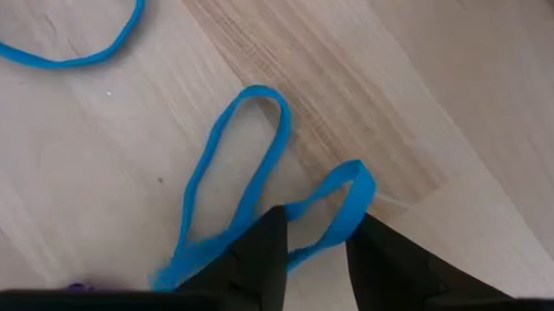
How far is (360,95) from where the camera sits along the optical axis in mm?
112

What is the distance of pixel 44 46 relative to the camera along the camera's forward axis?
0.115 metres

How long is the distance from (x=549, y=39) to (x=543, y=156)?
3.6 cm

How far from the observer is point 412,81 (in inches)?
4.37

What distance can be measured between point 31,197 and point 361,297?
0.357 feet

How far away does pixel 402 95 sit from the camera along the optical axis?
111 millimetres

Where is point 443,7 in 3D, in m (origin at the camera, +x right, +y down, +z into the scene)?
(0.051, -0.046, 0.110)

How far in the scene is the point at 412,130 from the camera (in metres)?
0.112

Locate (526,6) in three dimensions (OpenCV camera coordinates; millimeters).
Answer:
(77, -46, 109)

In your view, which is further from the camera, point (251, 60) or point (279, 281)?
point (251, 60)

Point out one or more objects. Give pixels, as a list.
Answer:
- blue band (254, 188)

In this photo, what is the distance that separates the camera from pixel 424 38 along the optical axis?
0.110 metres

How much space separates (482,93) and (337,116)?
46 millimetres

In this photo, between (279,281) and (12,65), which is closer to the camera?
(279,281)

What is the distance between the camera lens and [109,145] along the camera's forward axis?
0.380 ft

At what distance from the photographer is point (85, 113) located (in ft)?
0.380
